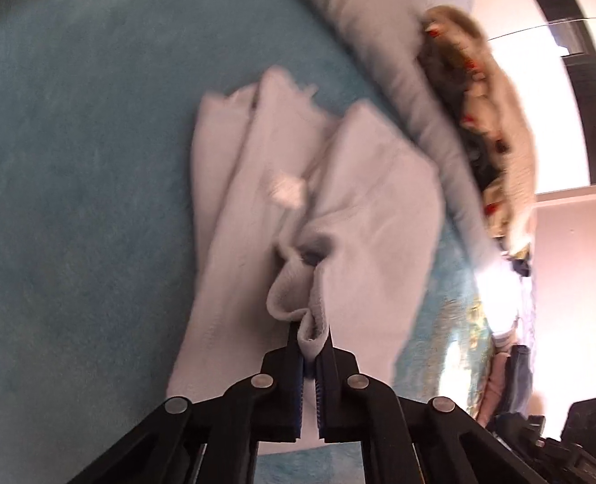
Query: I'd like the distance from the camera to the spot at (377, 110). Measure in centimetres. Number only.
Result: 28.6
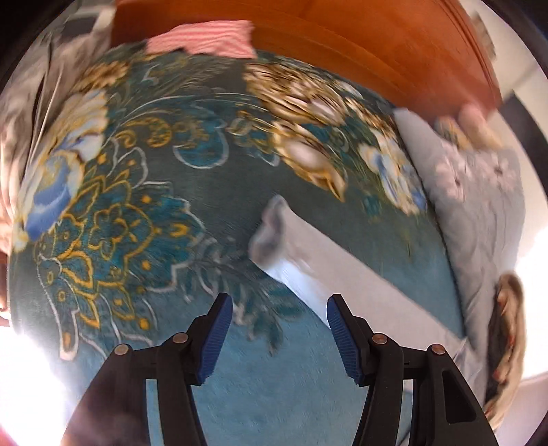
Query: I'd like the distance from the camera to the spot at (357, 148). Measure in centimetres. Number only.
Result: 31.1
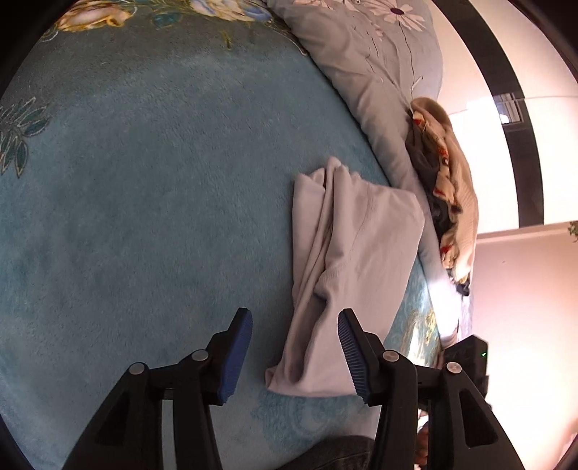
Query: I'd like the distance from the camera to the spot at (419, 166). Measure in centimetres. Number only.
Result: 32.7
